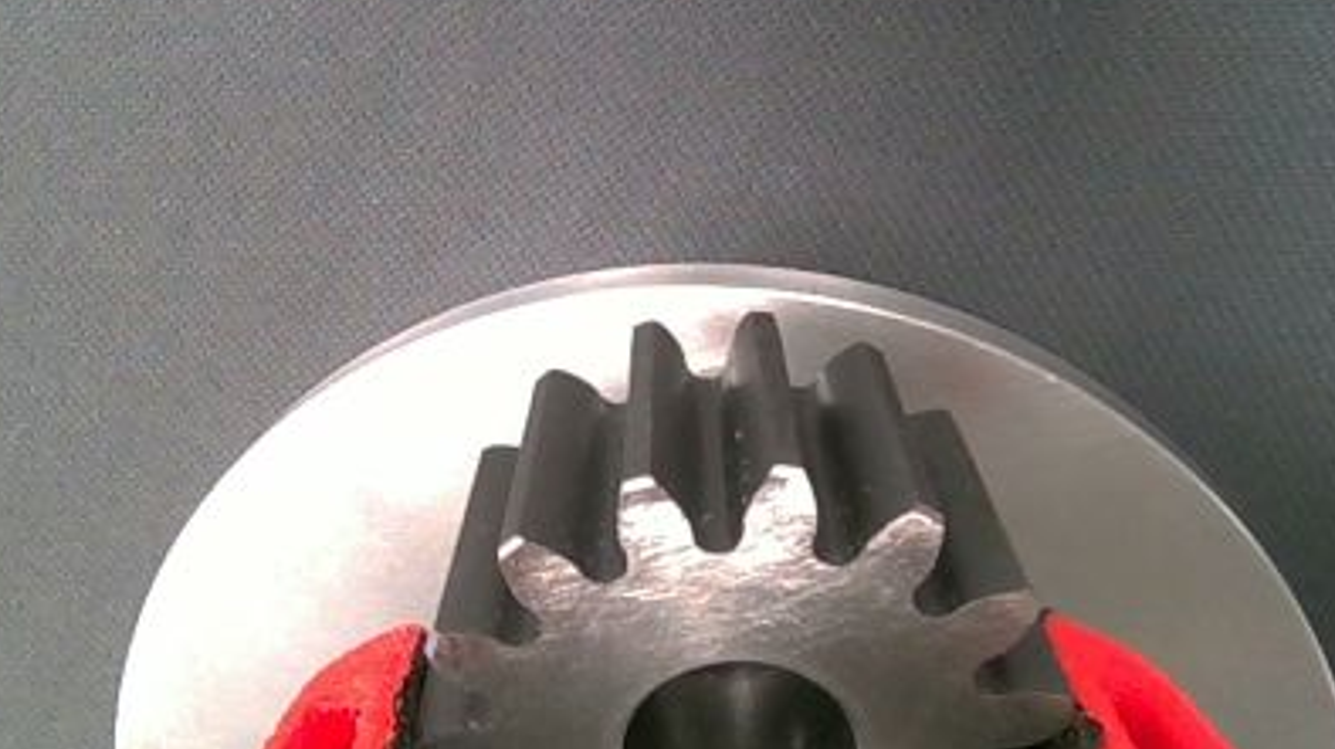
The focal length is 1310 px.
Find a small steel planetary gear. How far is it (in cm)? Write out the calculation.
Pixel: (770, 632)
Opposite edges: (448, 591), (1063, 727)
Size in pixels = √((1063 − 448)² + (727 − 591)²) = 630 px
Real size ≈ 3.9 cm
Distance from the camera = focal length × real size / size in pixels = 1310 × 3.9 / 630 = 8.1 cm
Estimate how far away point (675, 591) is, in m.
0.08
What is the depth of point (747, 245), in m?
0.13
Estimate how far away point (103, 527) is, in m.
0.15
